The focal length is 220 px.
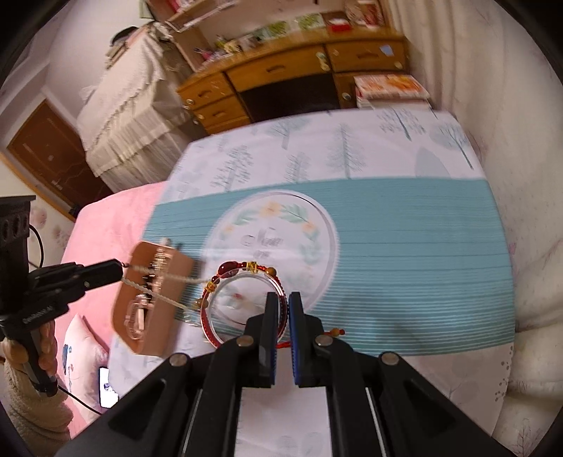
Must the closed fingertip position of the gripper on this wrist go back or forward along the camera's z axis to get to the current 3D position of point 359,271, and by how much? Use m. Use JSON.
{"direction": "forward", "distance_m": 0.101}

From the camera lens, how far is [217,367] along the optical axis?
0.063 metres

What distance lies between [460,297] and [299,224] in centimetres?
22.5

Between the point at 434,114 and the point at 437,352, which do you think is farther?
the point at 434,114

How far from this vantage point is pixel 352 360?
0.218 feet

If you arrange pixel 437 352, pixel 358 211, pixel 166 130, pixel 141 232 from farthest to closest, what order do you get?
pixel 166 130 > pixel 141 232 > pixel 358 211 > pixel 437 352

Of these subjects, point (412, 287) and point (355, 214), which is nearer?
point (412, 287)

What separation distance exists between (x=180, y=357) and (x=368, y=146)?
1.179ft

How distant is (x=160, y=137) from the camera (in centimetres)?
111.7

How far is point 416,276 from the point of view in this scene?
203 mm

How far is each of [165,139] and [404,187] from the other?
1.405 metres

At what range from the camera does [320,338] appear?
80 millimetres

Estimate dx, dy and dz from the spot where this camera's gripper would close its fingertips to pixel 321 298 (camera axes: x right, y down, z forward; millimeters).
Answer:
(42, 27, 103)

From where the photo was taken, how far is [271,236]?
0.293 m

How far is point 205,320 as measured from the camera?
0.130m

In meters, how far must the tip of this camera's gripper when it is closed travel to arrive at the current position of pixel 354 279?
0.127

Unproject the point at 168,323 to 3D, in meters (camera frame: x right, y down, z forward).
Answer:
(-0.175, 0.124, 0.280)

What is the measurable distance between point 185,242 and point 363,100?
2.321 ft

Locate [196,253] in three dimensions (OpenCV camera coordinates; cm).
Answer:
(-14.0, 1.8, 33.1)

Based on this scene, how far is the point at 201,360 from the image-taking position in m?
0.069

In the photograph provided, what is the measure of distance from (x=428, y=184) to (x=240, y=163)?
13.05 inches

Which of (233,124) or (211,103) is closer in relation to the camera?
(211,103)

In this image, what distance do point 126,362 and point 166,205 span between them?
35.2 cm

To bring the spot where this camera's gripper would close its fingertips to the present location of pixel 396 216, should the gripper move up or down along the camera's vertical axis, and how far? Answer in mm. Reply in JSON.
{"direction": "up", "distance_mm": 69}

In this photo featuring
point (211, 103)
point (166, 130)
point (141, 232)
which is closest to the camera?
point (141, 232)

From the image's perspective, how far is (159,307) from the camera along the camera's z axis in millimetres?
265

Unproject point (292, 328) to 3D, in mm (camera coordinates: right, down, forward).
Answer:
(4, 38, 89)
